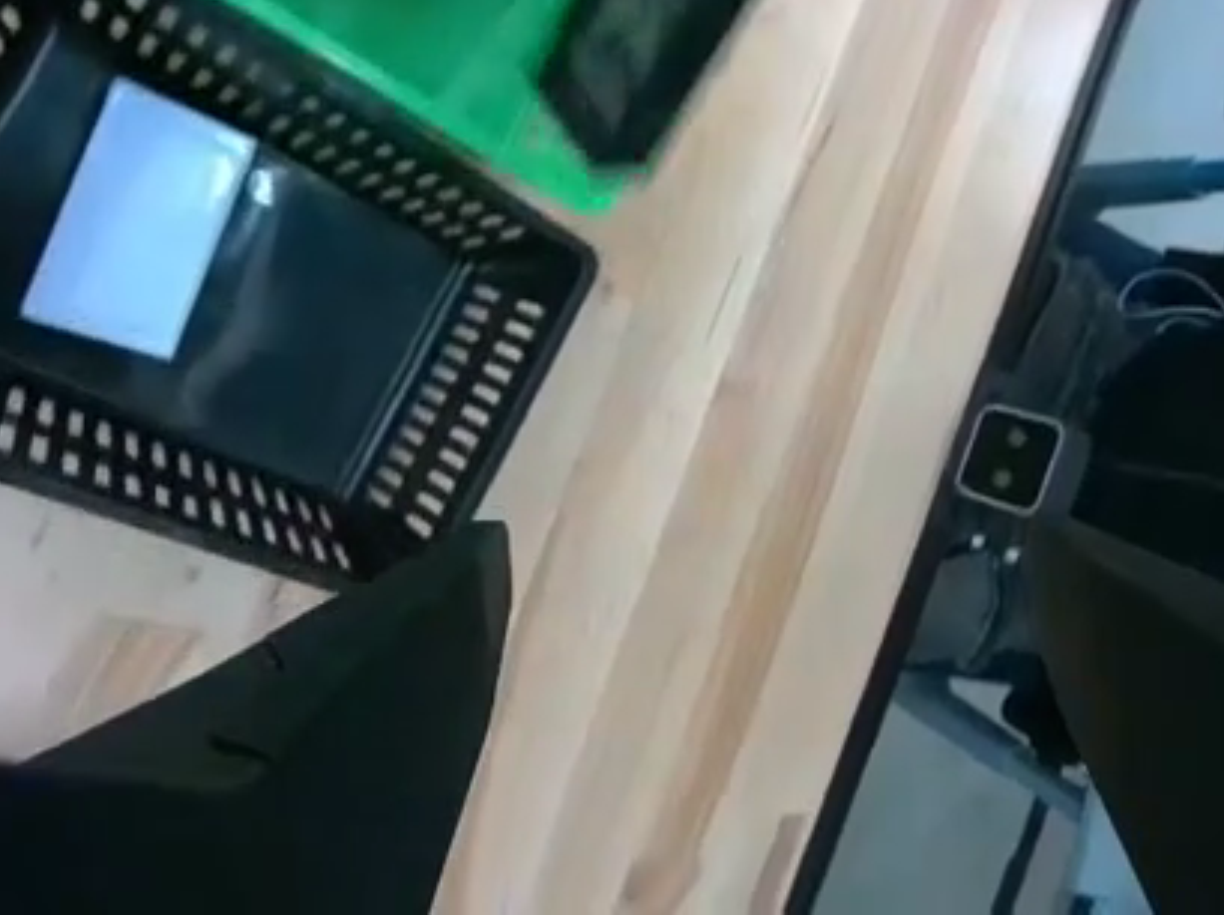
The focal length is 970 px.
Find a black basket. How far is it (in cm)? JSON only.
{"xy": [405, 300], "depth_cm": 29.7}
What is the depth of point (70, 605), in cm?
26.2
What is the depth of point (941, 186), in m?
0.421
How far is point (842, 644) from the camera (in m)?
0.436
